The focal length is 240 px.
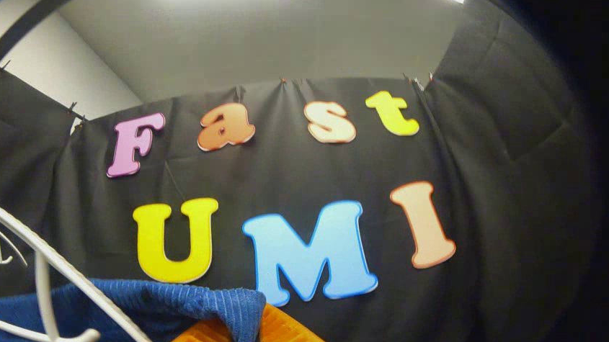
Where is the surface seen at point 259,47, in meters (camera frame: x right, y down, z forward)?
(-0.349, -1.372, 1.941)

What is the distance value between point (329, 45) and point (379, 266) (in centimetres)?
223.8

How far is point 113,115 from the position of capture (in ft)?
2.79

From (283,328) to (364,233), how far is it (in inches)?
22.53

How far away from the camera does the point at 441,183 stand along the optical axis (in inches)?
28.30

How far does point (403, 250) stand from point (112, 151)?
1.18m

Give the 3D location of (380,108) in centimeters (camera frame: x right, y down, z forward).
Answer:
(32.8, -29.3, 90.7)

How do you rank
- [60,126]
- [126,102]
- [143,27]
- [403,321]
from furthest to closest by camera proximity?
[126,102], [143,27], [60,126], [403,321]

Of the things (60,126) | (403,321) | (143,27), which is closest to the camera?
(403,321)

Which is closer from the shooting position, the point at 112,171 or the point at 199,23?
the point at 112,171

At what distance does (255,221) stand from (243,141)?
33.3 cm

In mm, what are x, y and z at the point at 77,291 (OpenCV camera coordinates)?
(-145, 90, 77)

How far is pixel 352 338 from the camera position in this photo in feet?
1.58

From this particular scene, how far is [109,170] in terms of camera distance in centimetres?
70.3

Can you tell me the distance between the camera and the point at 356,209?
2.170ft

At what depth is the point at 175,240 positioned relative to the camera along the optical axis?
617mm

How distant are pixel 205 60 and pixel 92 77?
1.17 metres

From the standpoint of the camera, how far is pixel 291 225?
0.64 metres

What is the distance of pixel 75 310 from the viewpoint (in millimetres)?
70

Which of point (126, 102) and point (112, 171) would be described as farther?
point (126, 102)

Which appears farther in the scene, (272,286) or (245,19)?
(245,19)

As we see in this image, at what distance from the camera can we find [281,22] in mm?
1709

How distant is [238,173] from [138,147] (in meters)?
0.47
